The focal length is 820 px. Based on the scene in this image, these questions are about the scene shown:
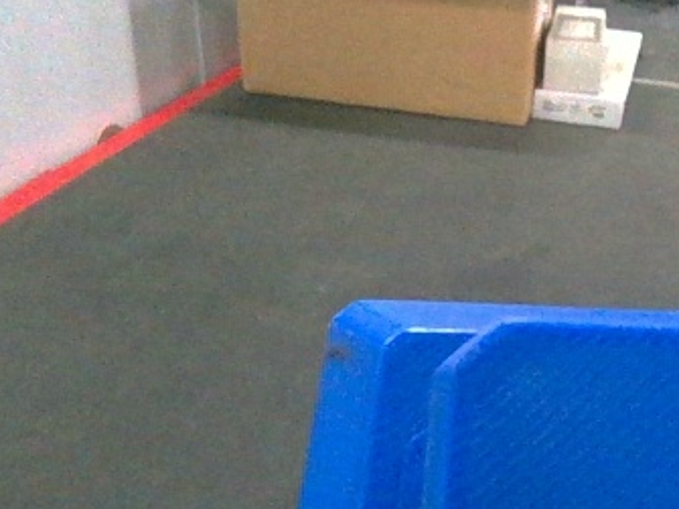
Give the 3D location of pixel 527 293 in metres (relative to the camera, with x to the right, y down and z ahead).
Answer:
(0.185, 0.038, 0.791)

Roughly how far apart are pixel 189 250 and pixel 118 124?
41.2 centimetres

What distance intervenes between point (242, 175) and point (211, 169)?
0.153ft

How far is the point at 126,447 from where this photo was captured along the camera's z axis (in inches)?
23.93

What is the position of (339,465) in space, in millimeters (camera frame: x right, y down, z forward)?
(0, 18, 68)

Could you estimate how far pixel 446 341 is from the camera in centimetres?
7.1

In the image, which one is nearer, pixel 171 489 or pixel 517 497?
pixel 517 497

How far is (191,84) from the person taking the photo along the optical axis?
1.42 meters

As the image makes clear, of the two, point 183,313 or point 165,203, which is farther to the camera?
point 165,203

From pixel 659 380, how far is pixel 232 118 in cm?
124.9

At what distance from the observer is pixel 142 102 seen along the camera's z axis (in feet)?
4.22

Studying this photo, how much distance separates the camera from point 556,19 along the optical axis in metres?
1.39

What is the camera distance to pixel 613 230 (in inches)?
36.12

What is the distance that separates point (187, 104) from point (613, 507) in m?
1.33

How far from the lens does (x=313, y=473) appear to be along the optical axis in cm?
6.8

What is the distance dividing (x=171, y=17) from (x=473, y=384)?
134.3 cm

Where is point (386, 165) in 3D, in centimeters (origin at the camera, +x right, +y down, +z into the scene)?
(6.4, -11.8, 110.4)

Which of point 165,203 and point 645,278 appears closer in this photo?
point 645,278

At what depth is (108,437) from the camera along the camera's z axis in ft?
2.03

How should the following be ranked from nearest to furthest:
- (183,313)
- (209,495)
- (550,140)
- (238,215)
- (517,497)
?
1. (517,497)
2. (209,495)
3. (183,313)
4. (238,215)
5. (550,140)

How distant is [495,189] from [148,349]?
496 mm

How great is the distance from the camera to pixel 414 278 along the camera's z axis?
0.82 meters

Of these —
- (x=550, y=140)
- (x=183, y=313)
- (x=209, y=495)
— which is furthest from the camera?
(x=550, y=140)
